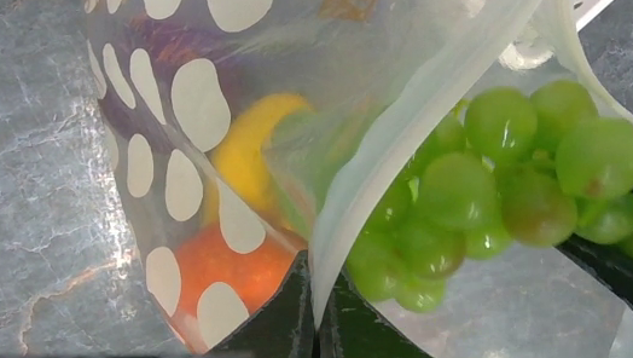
Distance of the zipper at <411, 133> from the lens? A rough figure will do.
=> 4in
Distance of the surface at <348, 336> from the lens? A rough figure will do.
=> 3in
Distance of the surface at <575, 190> from the lens? A rough figure will do.
=> 5in
Distance of the surface at <594, 179> from the lens? A rough figure will do.
=> 5in
